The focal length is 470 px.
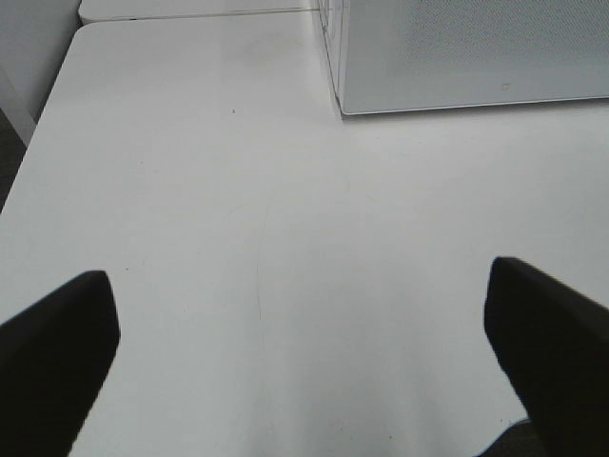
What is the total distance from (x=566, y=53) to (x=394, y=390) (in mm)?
383

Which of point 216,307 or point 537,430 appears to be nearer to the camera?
point 537,430

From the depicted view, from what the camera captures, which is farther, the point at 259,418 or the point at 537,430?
the point at 259,418

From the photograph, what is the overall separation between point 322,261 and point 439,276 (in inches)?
4.05

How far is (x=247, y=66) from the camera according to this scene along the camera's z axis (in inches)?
24.04

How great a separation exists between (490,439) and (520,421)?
0.028 metres

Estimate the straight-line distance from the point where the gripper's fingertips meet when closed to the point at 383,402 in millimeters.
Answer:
258

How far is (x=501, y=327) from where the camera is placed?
4.50 inches

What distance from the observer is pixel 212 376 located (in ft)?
1.183

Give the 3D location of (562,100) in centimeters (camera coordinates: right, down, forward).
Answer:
(29.5, -12.1, 53.8)

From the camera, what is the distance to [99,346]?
0.113m

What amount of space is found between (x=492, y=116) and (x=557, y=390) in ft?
1.628

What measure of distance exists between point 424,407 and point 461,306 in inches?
3.58

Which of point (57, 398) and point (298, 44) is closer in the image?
point (57, 398)

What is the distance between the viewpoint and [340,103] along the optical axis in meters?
0.528

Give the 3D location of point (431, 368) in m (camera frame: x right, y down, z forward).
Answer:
(0.098, 0.123, 0.361)

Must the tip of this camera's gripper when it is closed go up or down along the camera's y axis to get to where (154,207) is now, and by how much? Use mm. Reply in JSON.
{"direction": "up", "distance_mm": 32}

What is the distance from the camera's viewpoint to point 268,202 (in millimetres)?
467

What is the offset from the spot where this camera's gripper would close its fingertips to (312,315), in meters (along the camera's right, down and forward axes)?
(0.008, 0.058, 0.269)

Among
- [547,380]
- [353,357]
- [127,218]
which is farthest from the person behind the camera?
[127,218]

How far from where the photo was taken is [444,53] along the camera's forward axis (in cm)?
47.7

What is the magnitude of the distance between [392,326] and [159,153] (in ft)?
1.002

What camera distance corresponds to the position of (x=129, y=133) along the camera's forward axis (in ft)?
1.750

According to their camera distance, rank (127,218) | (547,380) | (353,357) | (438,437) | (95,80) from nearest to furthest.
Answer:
(547,380) < (438,437) < (353,357) < (127,218) < (95,80)

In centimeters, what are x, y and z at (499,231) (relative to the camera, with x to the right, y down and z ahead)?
(18.2, 2.2, 43.9)

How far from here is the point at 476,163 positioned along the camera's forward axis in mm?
494

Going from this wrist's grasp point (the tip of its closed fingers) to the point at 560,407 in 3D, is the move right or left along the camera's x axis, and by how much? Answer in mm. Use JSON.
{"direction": "right", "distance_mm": 50}
